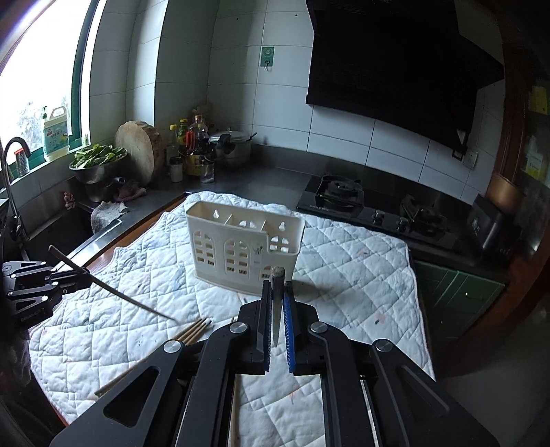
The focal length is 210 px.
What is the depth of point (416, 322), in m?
0.338
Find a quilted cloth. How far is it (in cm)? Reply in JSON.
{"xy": [356, 273], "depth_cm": 45.8}
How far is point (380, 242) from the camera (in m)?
0.572
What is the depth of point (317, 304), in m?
0.378
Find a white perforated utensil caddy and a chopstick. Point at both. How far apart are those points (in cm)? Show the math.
White perforated utensil caddy: pixel (237, 244), depth ≈ 32.6 cm
Chopstick: pixel (193, 331), depth ≈ 29.8 cm
Offset across the image ≈ 15.8 cm
Depth offset = 32.6 − 29.8 = 2.8 cm
Distance = √(offset across the image² + depth offset²) = √(15.8² + 2.8²) = 16.0 cm
